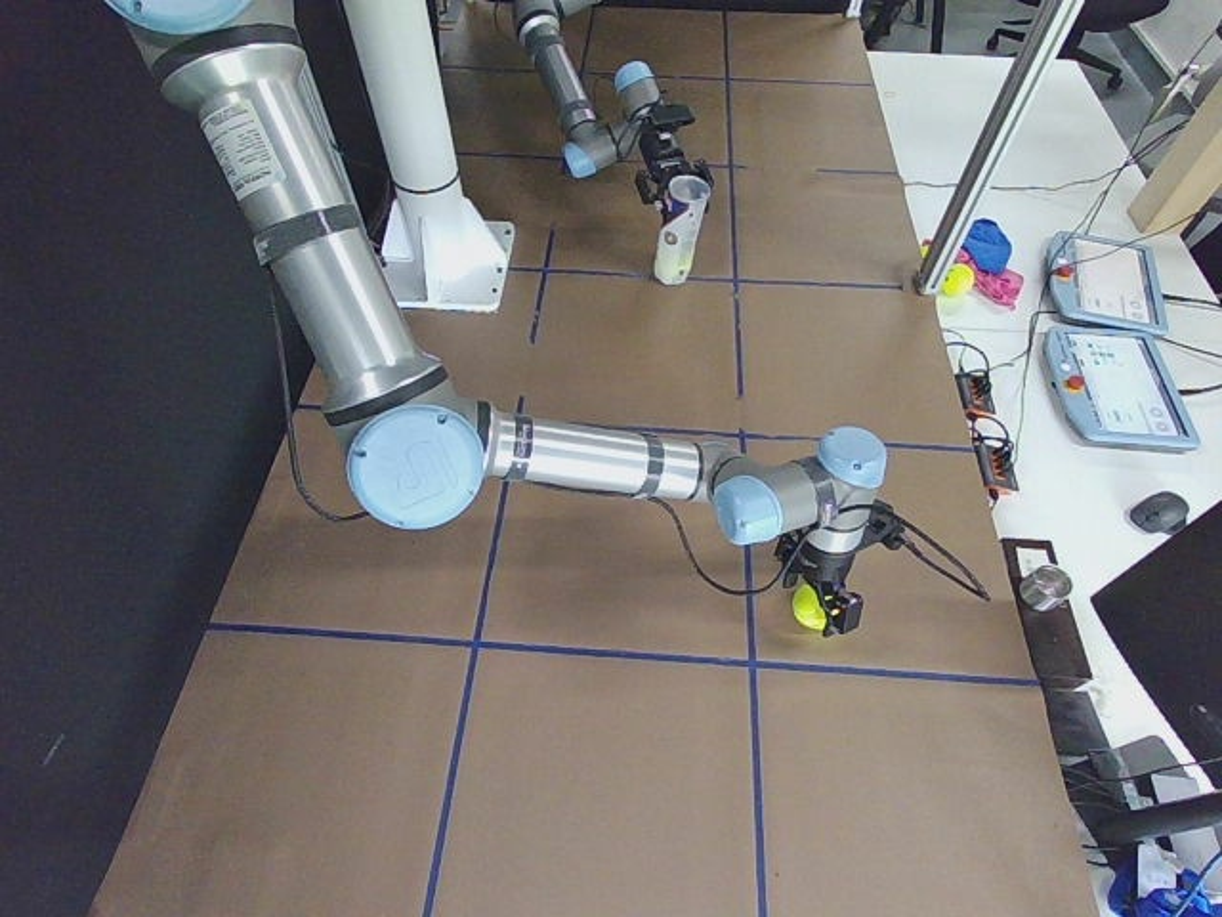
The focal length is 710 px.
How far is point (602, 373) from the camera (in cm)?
131.7
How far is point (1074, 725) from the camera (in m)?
1.030
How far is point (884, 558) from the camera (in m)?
1.104
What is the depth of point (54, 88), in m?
0.760
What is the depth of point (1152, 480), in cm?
130.9
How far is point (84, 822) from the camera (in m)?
0.953
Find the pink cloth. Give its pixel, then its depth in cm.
(1005, 287), 158.1 cm
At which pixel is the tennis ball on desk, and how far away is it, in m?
(959, 281), 1.550 m
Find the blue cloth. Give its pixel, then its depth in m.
(988, 245), 1.671 m
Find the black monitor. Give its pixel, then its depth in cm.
(1163, 614), 88.5 cm
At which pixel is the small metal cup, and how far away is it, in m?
(1045, 587), 1.088 m
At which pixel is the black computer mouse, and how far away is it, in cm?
(1158, 511), 123.8 cm
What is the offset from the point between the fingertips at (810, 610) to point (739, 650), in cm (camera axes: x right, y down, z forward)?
-10.1, 5.9, 0.5
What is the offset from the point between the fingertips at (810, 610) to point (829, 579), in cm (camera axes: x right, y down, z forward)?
-0.6, -6.4, -10.6
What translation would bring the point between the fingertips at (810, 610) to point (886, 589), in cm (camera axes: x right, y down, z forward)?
13.4, -1.8, 6.0
